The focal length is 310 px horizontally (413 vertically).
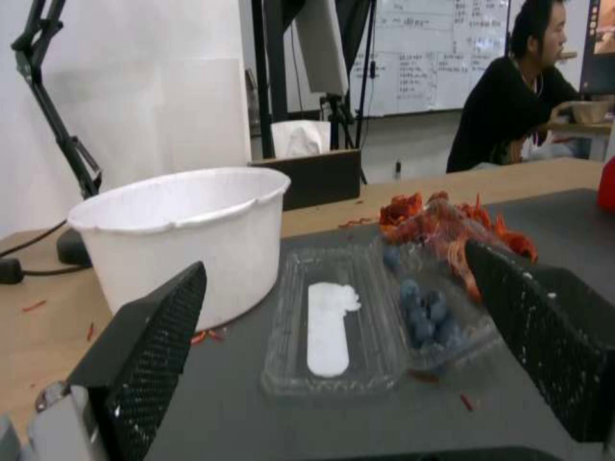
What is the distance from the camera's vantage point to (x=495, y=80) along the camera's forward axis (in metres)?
1.653

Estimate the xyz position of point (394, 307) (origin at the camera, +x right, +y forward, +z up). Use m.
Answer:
(0.082, 0.289, -0.051)

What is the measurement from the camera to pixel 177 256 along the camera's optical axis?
0.263 m

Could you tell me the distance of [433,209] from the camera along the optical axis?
0.422 m

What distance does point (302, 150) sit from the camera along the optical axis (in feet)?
2.197

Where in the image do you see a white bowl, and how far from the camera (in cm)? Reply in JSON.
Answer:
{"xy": [186, 225], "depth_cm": 25.1}

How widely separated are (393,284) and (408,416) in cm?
13.4

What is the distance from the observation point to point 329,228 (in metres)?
0.526

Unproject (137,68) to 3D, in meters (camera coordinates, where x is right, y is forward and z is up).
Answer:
(-0.338, 0.618, 0.248)

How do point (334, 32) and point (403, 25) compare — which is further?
point (403, 25)

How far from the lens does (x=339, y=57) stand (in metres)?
1.179

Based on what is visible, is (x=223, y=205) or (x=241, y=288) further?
(x=223, y=205)

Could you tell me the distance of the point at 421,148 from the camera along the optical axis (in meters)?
2.978

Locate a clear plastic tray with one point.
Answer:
(359, 319)

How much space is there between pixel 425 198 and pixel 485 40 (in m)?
2.716

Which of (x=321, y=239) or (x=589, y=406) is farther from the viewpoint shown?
(x=321, y=239)

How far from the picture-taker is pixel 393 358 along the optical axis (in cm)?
23.9

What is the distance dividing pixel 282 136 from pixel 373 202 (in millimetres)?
218

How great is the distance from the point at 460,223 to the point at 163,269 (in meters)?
0.325
